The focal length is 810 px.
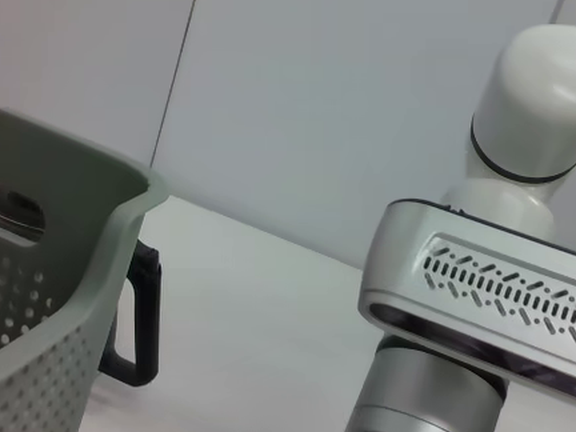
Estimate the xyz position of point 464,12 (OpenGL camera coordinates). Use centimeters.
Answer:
(18.6, 21.4, -85.9)

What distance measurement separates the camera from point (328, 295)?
836 millimetres

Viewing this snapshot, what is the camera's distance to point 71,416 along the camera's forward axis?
36.8 centimetres

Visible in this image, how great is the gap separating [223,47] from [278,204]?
7.64 inches

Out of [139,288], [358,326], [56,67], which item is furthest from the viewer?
[56,67]

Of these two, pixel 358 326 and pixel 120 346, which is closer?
pixel 120 346

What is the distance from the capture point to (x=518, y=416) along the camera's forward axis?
0.708m

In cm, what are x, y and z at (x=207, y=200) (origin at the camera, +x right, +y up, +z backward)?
(-9.9, 1.9, -99.1)

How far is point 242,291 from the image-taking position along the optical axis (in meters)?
0.779

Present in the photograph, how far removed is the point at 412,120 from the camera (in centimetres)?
89.9

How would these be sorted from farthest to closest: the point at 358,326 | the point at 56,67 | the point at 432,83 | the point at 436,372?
the point at 56,67
the point at 432,83
the point at 358,326
the point at 436,372

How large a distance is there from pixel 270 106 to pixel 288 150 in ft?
0.182

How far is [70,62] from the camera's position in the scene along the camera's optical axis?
99.4 centimetres

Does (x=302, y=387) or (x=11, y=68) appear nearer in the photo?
(x=302, y=387)

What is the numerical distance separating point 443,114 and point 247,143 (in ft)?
0.757

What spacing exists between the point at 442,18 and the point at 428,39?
0.084ft

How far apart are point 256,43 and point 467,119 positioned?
253 mm

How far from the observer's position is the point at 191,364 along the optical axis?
2.029 ft

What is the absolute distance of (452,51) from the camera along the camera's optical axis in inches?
34.29

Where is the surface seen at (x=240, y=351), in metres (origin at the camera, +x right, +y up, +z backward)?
(-0.039, -0.111, -0.664)

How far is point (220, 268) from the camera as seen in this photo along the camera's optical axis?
2.682ft

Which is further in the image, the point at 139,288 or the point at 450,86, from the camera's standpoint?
the point at 450,86
